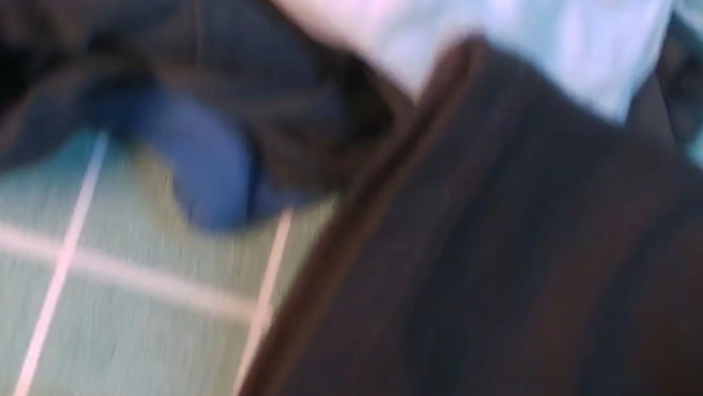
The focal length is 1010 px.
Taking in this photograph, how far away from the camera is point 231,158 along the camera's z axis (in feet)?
0.741

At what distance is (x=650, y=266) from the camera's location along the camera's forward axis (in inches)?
10.80

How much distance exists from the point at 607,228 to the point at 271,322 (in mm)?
94

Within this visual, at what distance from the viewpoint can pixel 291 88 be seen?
0.208 metres

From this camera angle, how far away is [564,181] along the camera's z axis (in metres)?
0.264

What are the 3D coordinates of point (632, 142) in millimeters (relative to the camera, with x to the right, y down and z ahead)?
(76, -15, 273)

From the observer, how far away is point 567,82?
0.241m

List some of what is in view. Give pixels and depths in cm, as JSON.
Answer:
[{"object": "shirt", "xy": [569, 294], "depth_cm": 26.6}]

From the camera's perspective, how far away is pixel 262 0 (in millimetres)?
191

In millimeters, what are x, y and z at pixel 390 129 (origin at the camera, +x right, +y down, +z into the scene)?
(9, -16, 233)

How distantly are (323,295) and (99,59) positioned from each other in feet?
0.267

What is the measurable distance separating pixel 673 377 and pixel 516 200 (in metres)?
0.068

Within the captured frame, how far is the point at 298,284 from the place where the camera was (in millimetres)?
248

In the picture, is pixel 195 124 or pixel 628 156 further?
pixel 628 156

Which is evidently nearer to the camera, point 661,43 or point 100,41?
point 100,41

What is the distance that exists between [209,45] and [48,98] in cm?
3.4

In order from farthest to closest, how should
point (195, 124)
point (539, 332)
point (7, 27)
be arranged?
point (539, 332)
point (195, 124)
point (7, 27)

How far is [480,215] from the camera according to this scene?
0.255m
